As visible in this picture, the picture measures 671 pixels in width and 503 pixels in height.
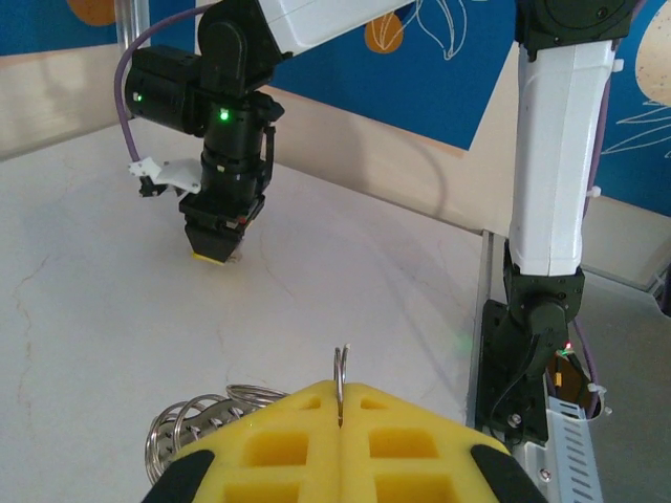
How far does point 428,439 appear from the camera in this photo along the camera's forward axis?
2.74 inches

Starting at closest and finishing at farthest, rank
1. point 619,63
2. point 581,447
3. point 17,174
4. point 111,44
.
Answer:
point 619,63
point 581,447
point 17,174
point 111,44

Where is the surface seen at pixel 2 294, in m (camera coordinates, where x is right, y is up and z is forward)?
(-0.336, -0.044, 0.411)

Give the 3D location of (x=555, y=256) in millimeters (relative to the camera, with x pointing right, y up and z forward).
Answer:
(197, -5, 368)

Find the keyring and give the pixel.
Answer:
(341, 358)

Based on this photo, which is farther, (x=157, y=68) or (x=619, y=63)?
(x=157, y=68)

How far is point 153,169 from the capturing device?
0.43 m

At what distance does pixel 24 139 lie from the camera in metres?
0.66

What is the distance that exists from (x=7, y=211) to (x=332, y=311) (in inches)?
16.90

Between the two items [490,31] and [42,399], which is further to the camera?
[490,31]

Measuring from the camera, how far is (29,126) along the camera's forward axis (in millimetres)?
663

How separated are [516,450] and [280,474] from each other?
0.41m

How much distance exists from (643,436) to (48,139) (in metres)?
0.95

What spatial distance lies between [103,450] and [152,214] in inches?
13.30

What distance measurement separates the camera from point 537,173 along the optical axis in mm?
339

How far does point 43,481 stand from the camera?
0.952ft

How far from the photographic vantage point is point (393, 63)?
65.6cm

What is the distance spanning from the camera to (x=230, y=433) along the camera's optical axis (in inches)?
2.73
